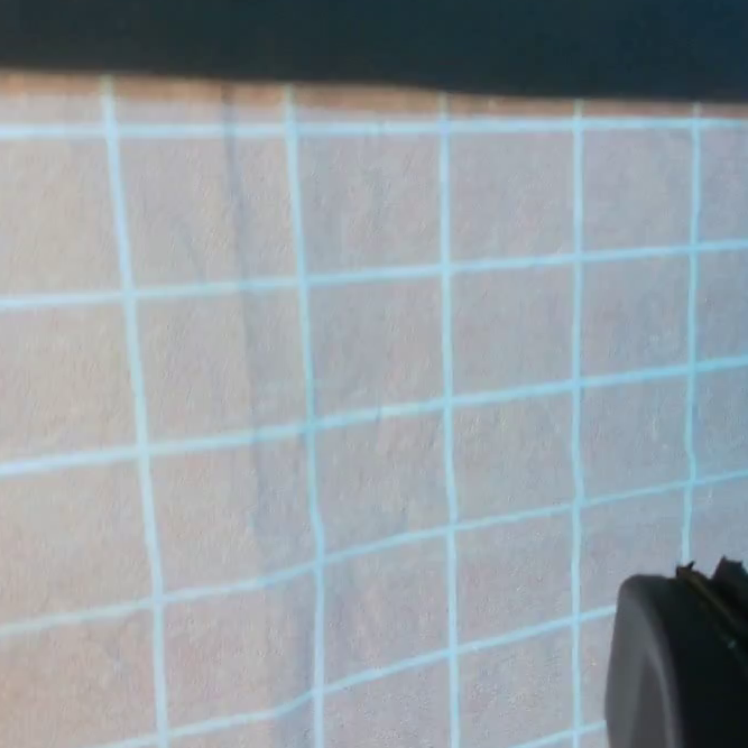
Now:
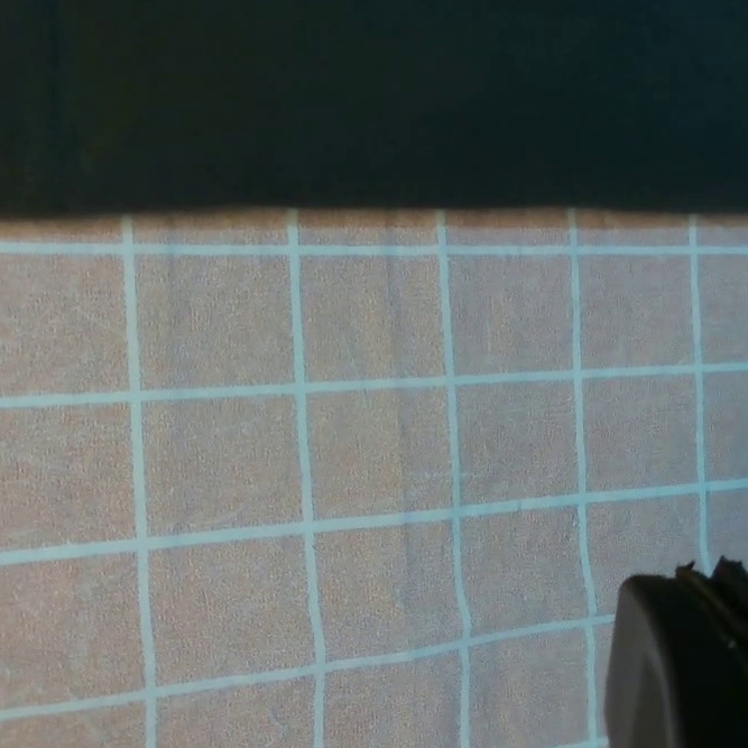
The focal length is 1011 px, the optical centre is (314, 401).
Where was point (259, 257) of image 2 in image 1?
[68, 141]
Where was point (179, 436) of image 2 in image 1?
out of view
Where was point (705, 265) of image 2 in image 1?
[590, 142]
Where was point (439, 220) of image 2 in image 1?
[286, 94]
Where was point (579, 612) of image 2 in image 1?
[440, 520]
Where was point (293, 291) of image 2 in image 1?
[110, 179]
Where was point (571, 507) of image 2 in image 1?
[436, 412]
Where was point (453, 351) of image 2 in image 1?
[305, 246]
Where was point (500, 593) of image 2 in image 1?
[357, 508]
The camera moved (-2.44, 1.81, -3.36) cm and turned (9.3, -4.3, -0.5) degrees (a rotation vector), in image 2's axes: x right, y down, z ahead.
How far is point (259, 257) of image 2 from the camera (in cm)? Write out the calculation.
Same point in image 1: (68, 141)
Lens distortion: small
Corrected for the turn = (68, 141) rotated by (-9.3, 4.3, 0.5) degrees = (154, 311)
Parallax in x = 154 − 259 = -105 px
Pixels from centre = 154 − 314 = -160 px
Depth = (focal length × move right − pixels from centre × move ahead) ÷ parallax = (1011 × (-2.44) − (-160) × (-3.36)) ÷ (-105) = (-2466.84 − 537.6) ÷ (-105) = -3004.44 ÷ (-105) = 28.6 cm
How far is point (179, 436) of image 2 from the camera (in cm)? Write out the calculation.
Same point in image 1: out of view, so can't triangulate
Estimated depth ≈ 27.8 cm
